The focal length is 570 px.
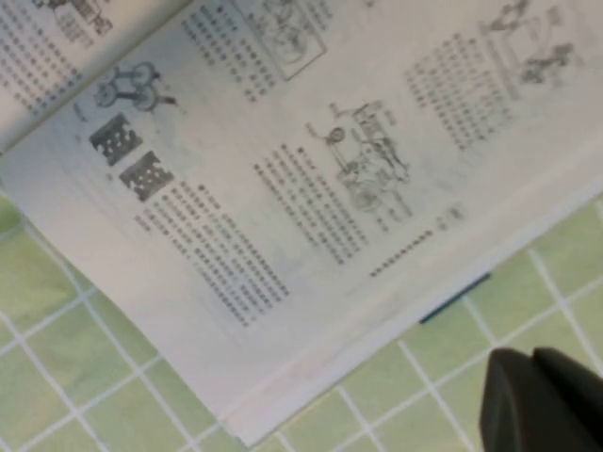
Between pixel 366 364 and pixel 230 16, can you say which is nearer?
pixel 230 16

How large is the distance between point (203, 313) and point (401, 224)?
10.9 cm

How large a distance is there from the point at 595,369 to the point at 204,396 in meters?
0.212

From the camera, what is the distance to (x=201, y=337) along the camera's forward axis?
0.943ft

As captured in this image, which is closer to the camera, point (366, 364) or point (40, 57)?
point (40, 57)

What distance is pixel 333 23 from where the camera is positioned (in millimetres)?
251

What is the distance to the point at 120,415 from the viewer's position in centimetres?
30.6

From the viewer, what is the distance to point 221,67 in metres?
0.252

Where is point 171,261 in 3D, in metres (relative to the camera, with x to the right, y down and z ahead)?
(-0.061, 0.011, 0.272)

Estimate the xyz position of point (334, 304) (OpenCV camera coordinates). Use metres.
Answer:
(0.017, 0.034, 0.293)

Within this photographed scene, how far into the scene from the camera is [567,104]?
0.285m

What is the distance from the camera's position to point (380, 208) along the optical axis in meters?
0.284

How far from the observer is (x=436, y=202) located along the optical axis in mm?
288

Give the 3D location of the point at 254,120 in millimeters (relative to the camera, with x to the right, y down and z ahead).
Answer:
(-21, -54, 259)

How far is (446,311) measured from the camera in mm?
307

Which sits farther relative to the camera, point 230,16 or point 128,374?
point 128,374

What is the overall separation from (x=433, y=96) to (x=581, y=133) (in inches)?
3.19

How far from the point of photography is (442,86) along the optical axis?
10.69 inches

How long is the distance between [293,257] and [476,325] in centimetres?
10.8

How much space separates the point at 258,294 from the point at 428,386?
108 mm

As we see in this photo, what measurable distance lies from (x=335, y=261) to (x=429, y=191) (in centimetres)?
5.8
